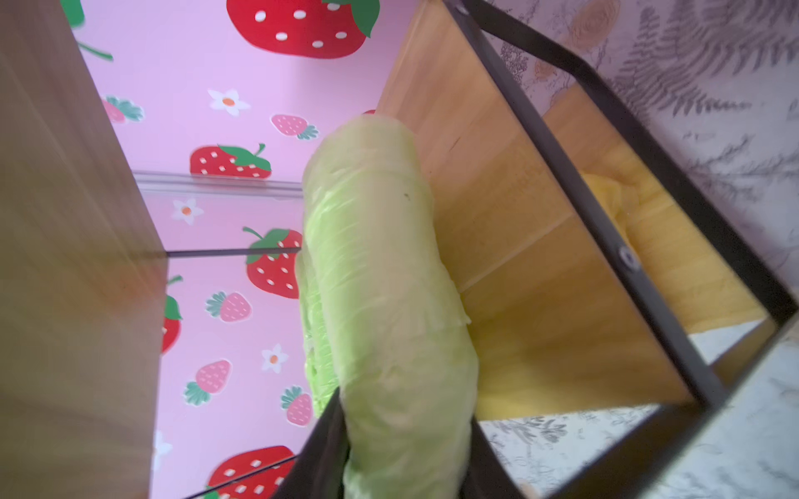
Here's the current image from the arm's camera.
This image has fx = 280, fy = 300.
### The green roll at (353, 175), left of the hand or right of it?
left

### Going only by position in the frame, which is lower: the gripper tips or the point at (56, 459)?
the point at (56, 459)

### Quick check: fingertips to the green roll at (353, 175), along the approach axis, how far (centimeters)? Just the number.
3.1

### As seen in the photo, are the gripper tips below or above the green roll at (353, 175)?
below

